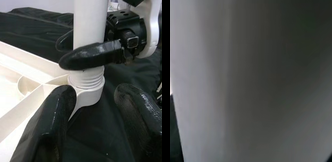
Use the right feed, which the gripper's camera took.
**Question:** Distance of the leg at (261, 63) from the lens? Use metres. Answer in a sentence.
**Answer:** The z-distance from the camera to the leg at (261, 63) is 0.050 metres.

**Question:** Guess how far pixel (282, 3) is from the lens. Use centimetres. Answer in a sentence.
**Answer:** From the viewpoint of this photo, pixel (282, 3) is 4.4 centimetres away.

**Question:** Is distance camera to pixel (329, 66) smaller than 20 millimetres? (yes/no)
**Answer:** No

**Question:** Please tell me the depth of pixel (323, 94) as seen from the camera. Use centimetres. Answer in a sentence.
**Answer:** Measured from the camera, pixel (323, 94) is 5.6 centimetres away.

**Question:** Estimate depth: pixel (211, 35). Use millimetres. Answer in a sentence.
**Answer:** In this image, the depth of pixel (211, 35) is roughly 48 millimetres.

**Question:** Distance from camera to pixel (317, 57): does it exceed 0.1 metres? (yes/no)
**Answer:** No

